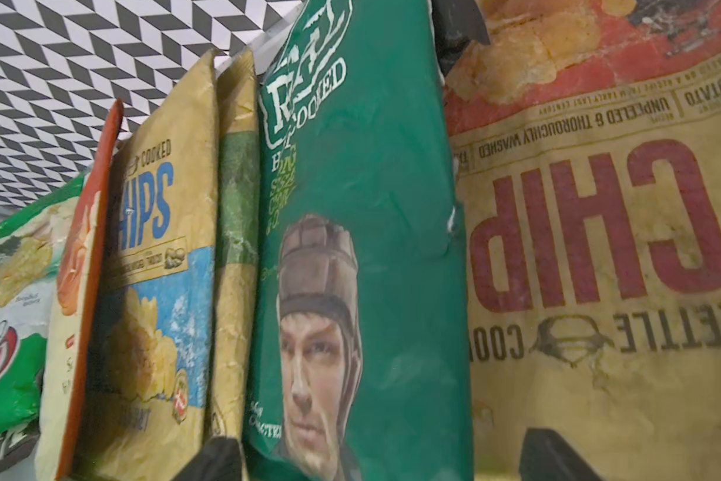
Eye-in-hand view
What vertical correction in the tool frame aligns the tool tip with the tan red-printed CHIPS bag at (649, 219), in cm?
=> Up: 2.6 cm.
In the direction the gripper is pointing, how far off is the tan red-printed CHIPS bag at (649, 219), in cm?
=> 6.3 cm.
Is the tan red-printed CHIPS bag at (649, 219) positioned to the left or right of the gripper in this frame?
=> Right.
